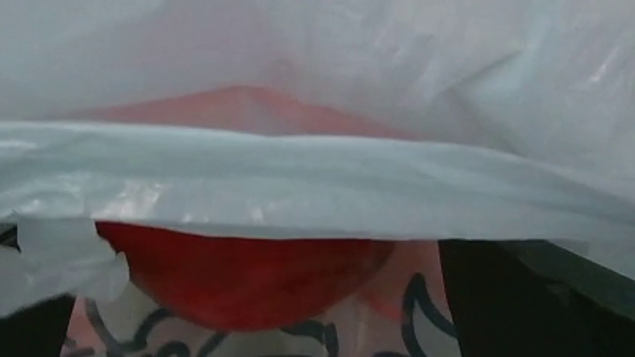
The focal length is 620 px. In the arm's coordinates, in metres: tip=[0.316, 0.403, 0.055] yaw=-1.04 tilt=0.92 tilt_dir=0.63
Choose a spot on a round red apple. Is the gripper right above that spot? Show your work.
Round red apple: pixel (238, 280)
Spot straight below the gripper: (260, 204)
Offset right in the image ≈ 0.000 m
Offset up in the image ≈ -0.013 m
Image right, in the arm's axes = (cos(yaw), sin(yaw)) = (cos(-1.04), sin(-1.04)) = (0.506, -0.862)
Image up, in the arm's axes = (-sin(yaw), cos(yaw)) = (0.862, 0.506)
Move = offset right × image right + offset up × image up = 0.000 × (0.506, -0.862) + (-0.013) × (0.862, 0.506) = (-0.011, -0.007) m
Target = tip + move = (0.316, 0.403) + (-0.011, -0.007) = (0.305, 0.396) m
Distance to move = √((-0.011)² + (-0.007)²) = 0.013 m
Lined up (within 0.02 m)? 0.013 < 0.02, so yes
